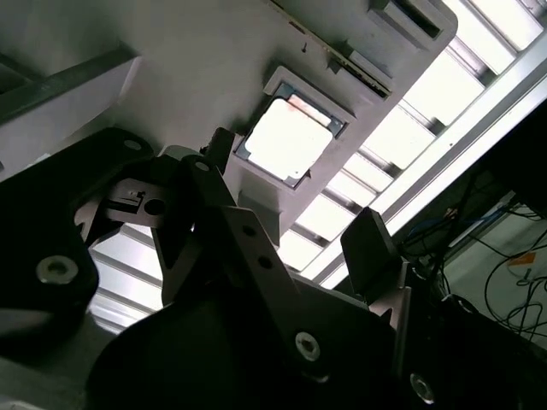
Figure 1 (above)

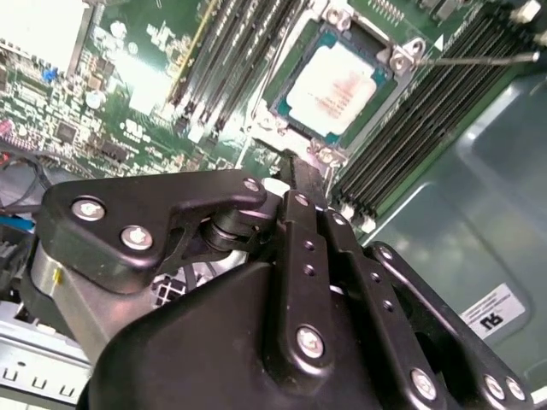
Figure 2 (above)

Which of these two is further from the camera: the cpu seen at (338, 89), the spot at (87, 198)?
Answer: That's the cpu seen at (338, 89).
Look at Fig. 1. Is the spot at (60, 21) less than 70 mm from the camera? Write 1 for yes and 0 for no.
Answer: 0
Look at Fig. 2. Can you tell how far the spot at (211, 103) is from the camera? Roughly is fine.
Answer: Maybe 209 mm.
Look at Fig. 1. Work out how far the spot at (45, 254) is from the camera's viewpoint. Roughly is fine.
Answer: It's about 63 mm away.
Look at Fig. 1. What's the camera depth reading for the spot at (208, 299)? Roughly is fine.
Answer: 75 mm.
